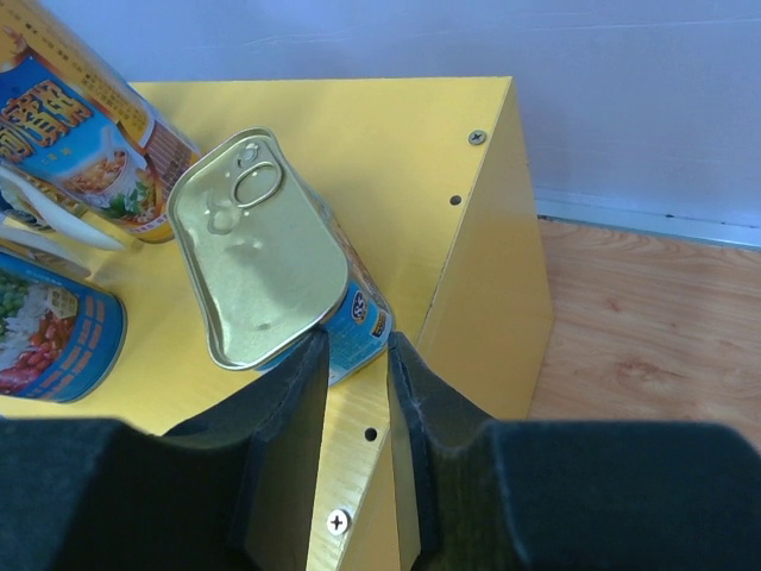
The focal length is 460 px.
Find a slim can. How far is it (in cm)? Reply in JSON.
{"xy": [83, 131], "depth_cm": 19.7}
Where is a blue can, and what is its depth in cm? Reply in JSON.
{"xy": [48, 333], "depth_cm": 20.6}
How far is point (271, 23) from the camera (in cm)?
47.3
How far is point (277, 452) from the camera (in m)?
0.075
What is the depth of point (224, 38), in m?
0.526
